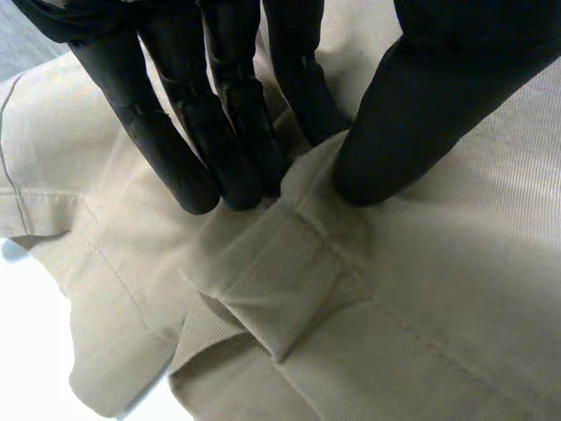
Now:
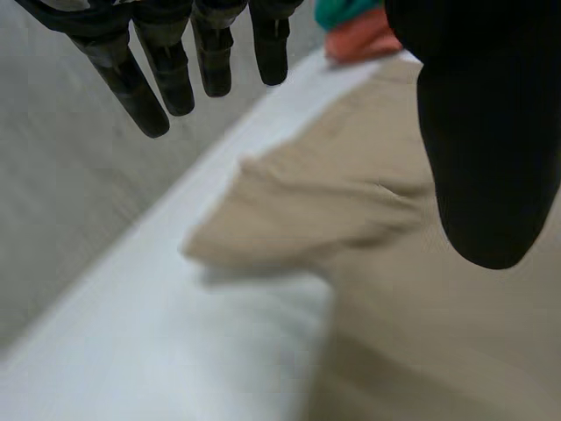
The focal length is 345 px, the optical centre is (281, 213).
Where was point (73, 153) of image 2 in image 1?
out of view
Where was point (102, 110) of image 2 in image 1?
out of view
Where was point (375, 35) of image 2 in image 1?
out of view
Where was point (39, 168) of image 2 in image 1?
out of view
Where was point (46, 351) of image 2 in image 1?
out of view
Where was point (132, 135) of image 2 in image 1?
out of view
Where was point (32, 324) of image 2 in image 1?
out of view
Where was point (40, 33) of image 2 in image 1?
out of view
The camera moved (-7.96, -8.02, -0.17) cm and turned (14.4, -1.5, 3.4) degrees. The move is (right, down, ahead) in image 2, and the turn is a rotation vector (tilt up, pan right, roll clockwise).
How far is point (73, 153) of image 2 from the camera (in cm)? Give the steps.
Match in image 1: out of view, so can't triangulate
Depth ≈ 60.2 cm
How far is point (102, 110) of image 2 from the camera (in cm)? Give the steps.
Match in image 1: out of view, so can't triangulate
Depth ≈ 62.9 cm
